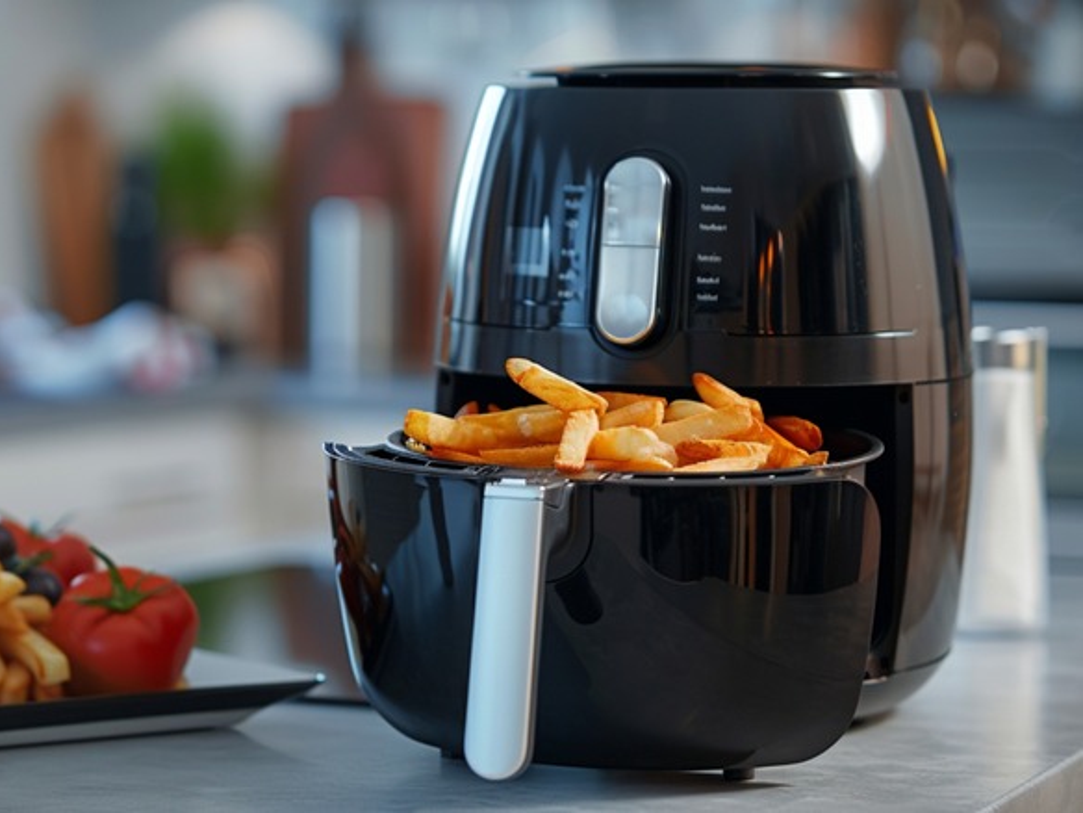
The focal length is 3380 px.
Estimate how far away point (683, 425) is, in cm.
150.6
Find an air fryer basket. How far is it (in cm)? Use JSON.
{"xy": [624, 607], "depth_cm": 145.9}
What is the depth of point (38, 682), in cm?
159.0
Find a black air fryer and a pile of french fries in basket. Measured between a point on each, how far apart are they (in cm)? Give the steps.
Black air fryer: at (649, 305), depth ≈ 159.5 cm
Pile of french fries in basket: at (620, 429), depth ≈ 147.6 cm
Difference in the image plane ≈ 6.2 cm
Depth difference = 159.5 - 147.6 = 11.9 cm
Distance = √(difference in the image plane² + depth difference²) = √(6.2² + 11.9²) = 13.4 cm
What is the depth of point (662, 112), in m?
1.609
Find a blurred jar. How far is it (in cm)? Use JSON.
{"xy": [1006, 487], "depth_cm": 191.4}
